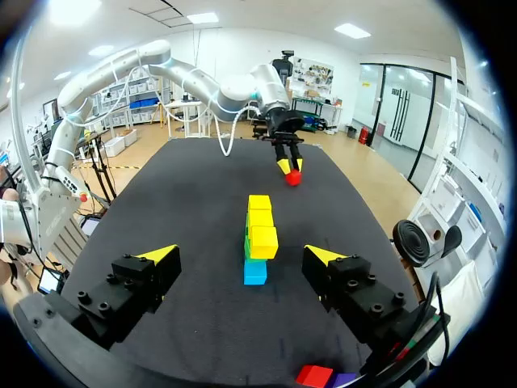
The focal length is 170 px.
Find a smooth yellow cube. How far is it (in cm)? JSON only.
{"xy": [259, 202], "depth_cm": 24.9}
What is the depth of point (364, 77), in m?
3.213
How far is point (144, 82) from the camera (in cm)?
312.5
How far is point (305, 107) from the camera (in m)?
3.872
